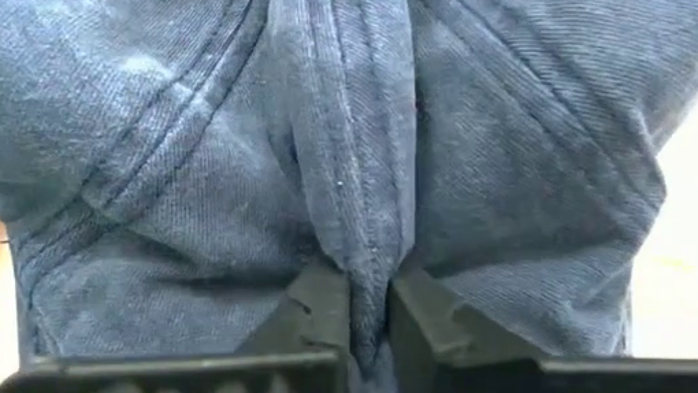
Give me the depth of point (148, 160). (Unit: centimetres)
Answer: The camera is 9.8 cm from point (148, 160).
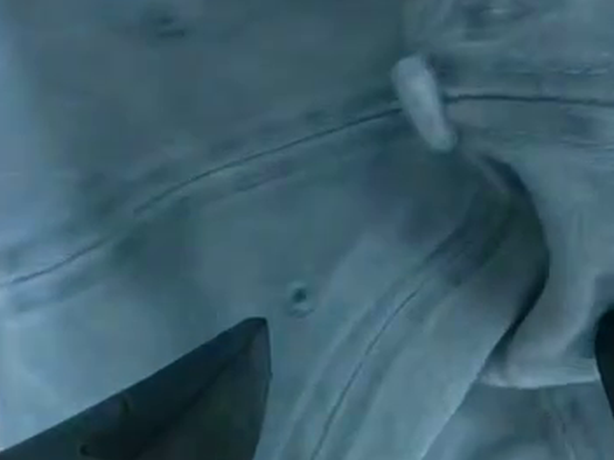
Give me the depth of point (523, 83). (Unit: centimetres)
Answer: The camera is 9.3 cm from point (523, 83).
